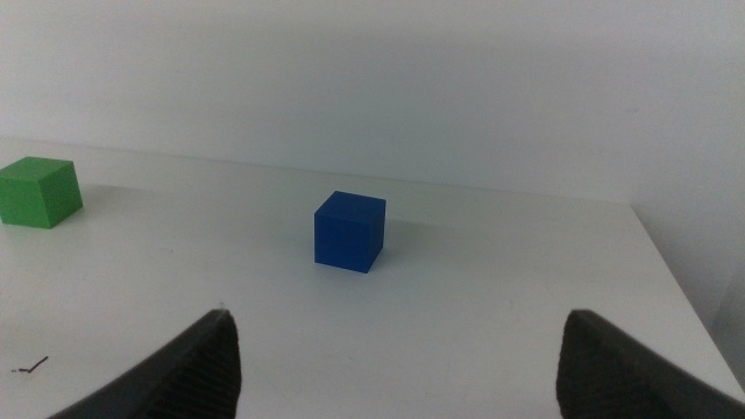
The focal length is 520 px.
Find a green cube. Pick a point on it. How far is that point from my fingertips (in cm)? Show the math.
Where the fingertips would meet: pixel (397, 354), depth ≈ 11.9 cm
Green cube: pixel (40, 191), depth ≈ 49.1 cm
Forward = object depth - fingertip depth = 49.1 - 11.9 = 37.2 cm
Right of the fingertips ≈ -30.9 cm
Down from the fingertips ≈ -5.1 cm
Total distance = sqrt(forward^2 + right^2 + down^2) = sqrt(37.2^2 + (-30.9)^2 + (-5.1)^2) = 48.6 cm
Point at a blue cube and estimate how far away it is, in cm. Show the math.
Position in the image: (348, 231)
Opposite edges: (341, 267), (355, 194)
Size in the image = sqrt((355 - 341)^2 + (267 - 194)^2) = 74 px
Physical size ≈ 6.8 cm
Distance from the camera = focal length * physical size / size in the image = 520 * 6.8 / 74 = 47.8 cm
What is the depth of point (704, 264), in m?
0.628
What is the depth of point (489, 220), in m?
0.563
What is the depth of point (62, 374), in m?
0.342
